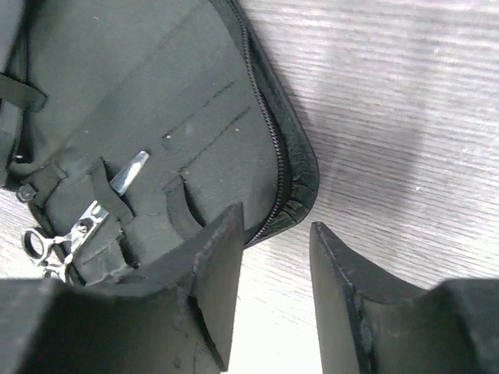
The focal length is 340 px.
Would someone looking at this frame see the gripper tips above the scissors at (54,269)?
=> Yes
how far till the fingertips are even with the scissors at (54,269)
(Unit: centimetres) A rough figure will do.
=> 3
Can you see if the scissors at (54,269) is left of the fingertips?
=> Yes
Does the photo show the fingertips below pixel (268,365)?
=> No
